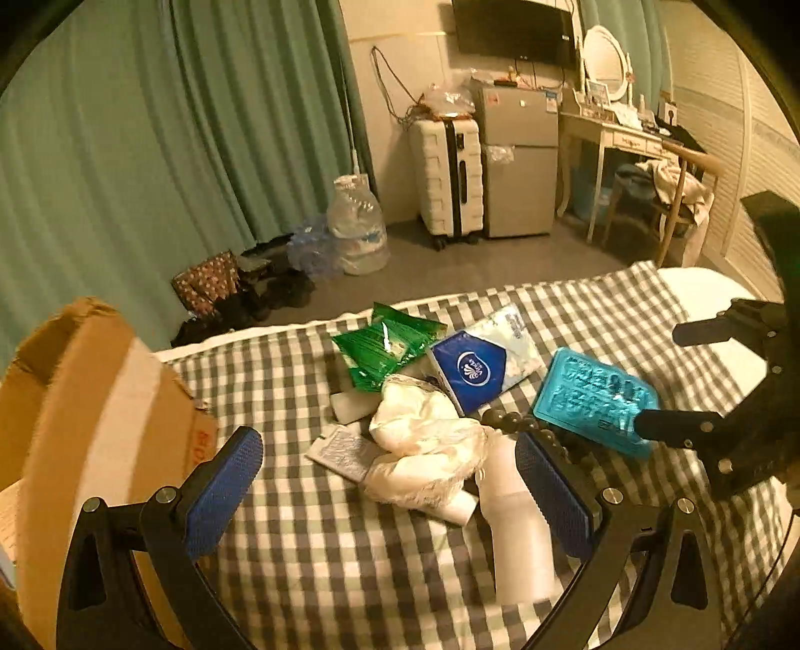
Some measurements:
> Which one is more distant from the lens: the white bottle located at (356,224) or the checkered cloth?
The white bottle
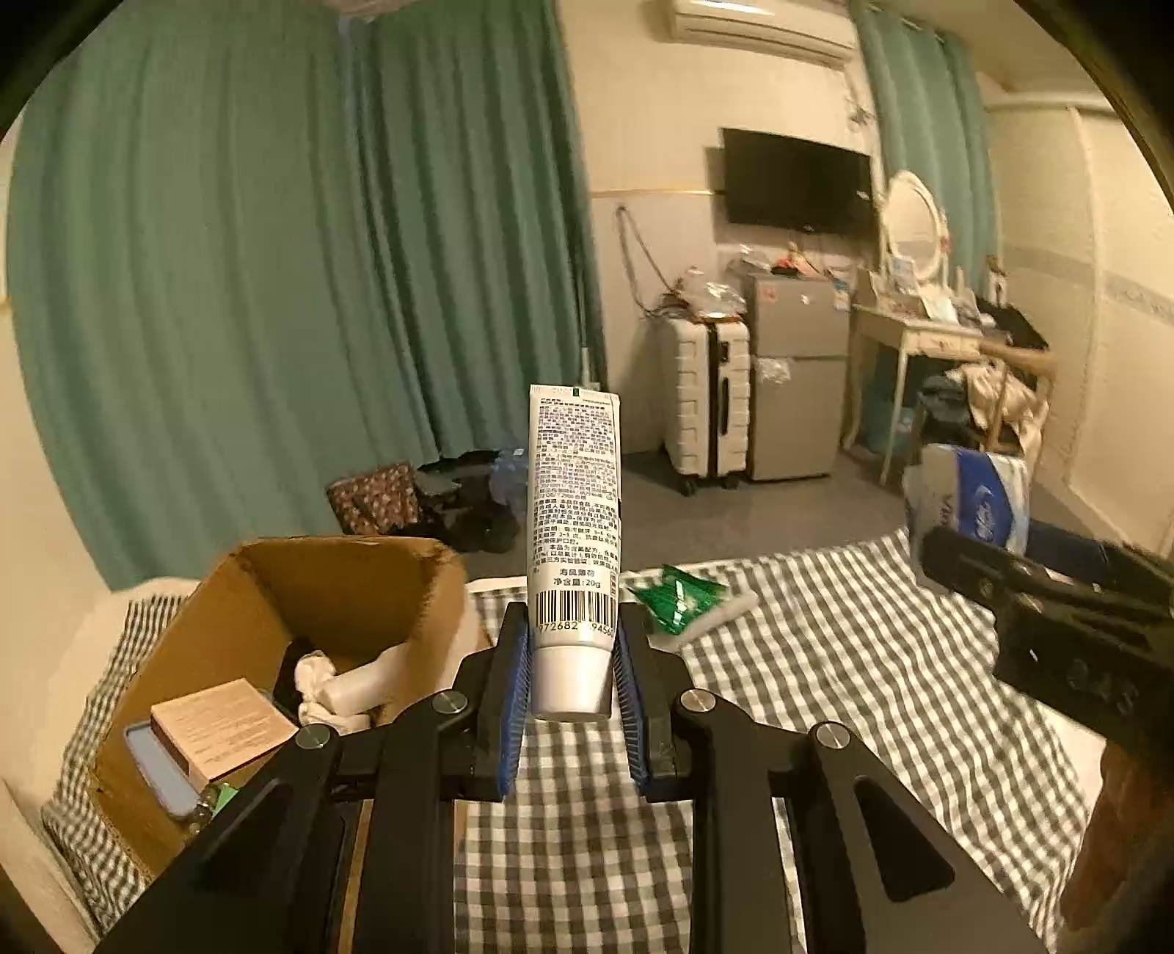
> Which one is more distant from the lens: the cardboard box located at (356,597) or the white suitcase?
The white suitcase
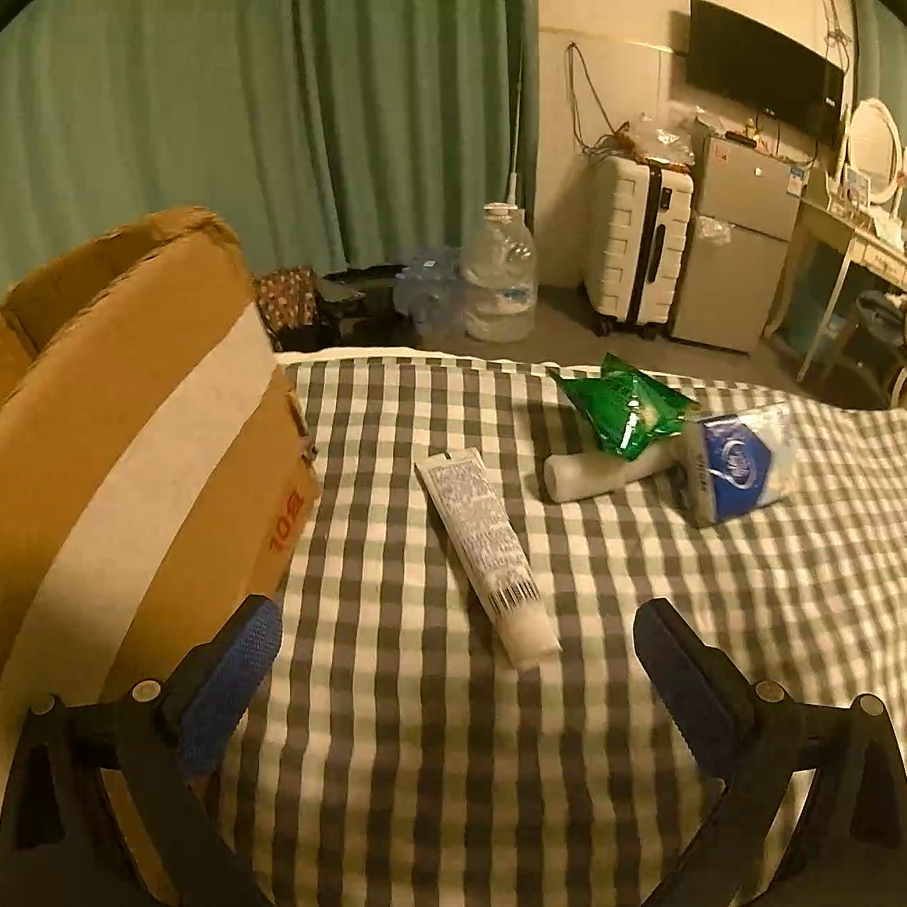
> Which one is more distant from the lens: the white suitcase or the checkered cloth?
The white suitcase
